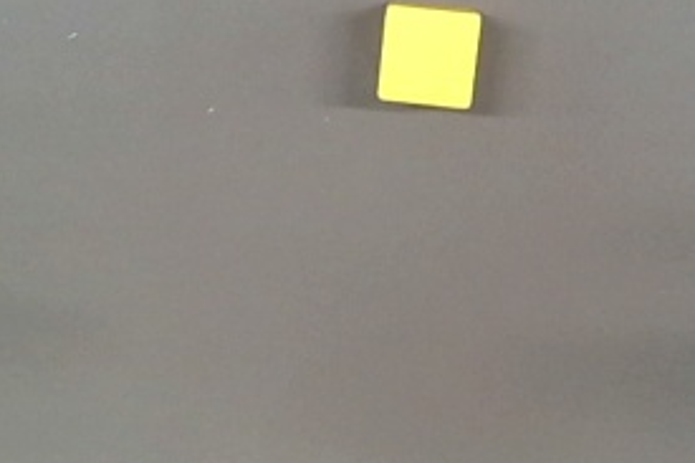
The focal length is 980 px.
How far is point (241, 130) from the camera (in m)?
0.572
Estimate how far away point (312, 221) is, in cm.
58.4
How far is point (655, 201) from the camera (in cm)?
57.2
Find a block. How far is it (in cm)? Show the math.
Position in the image: (430, 41)
Endpoints: (424, 103), (434, 8)
Size in the image = √((434 − 424)² + (103 − 8)²) = 96 px
Real size ≈ 5.0 cm
Depth = focal length × real size ÷ size in the image = 980 × 5.0 ÷ 96 = 51.0 cm
